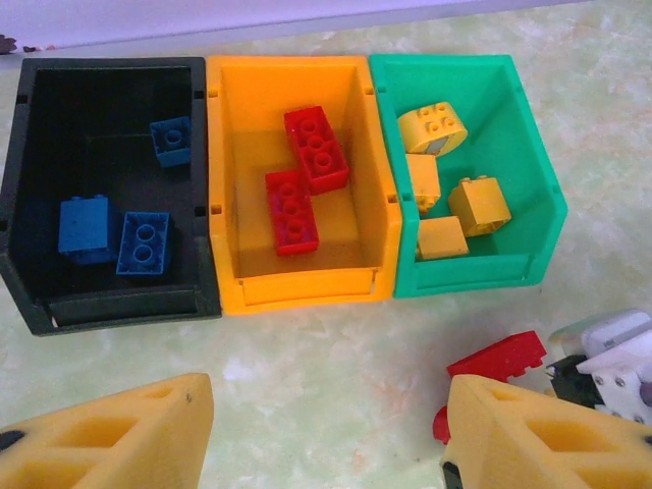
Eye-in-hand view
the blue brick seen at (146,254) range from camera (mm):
293
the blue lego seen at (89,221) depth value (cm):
28
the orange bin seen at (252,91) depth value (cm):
31
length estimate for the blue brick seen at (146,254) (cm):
5
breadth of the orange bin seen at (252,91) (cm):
12
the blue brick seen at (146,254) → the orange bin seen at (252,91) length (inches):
6
